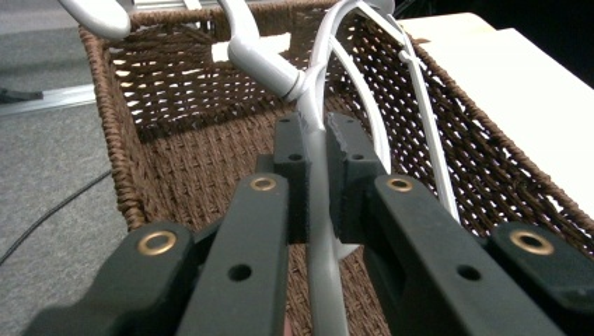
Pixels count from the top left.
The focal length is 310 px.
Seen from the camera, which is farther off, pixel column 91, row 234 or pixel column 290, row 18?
Pixel column 91, row 234
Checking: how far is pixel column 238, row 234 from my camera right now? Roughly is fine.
62 mm
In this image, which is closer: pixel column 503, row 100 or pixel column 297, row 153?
Pixel column 297, row 153
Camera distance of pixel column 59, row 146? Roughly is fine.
1029 mm
